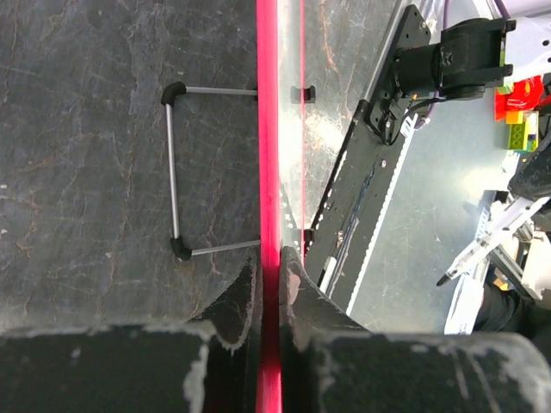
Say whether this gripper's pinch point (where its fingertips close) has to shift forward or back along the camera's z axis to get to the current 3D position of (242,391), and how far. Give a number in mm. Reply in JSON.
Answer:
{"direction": "back", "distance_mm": 90}

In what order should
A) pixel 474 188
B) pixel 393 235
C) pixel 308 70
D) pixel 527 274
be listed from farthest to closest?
pixel 527 274, pixel 474 188, pixel 393 235, pixel 308 70

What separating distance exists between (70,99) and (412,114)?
0.483 metres

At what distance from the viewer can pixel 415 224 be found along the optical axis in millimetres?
618

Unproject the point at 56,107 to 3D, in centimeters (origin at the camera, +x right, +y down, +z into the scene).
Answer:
(-16.0, -7.3, 27.1)

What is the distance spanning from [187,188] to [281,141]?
24.4cm

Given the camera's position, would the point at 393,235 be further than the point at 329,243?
Yes

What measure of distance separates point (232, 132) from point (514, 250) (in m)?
0.865

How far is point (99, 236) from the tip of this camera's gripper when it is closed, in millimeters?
207

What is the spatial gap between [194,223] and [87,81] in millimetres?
148

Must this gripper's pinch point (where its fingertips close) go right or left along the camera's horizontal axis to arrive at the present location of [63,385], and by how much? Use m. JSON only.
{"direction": "left", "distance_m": 0.017}

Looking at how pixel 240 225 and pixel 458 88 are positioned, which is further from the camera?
pixel 458 88

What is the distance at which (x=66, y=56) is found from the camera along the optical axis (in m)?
0.272

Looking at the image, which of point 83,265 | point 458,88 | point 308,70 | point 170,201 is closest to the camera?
point 83,265

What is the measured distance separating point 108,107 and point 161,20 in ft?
0.292

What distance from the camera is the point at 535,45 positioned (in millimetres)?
393

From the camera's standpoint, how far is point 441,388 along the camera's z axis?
0.031m

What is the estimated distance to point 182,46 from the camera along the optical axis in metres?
0.328

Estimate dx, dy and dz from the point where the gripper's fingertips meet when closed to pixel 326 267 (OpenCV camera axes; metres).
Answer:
(0.068, 0.060, 0.338)

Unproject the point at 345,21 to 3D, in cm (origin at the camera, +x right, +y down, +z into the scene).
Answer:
(8.7, -22.9, 46.1)

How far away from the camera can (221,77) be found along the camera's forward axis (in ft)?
1.170

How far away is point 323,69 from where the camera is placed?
1.456ft

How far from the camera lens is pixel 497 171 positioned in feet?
2.702

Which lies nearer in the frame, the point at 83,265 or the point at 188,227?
the point at 83,265

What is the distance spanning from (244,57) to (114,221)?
0.658 ft

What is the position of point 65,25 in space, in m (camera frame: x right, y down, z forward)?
(-0.153, -0.132, 0.269)

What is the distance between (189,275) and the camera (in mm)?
358
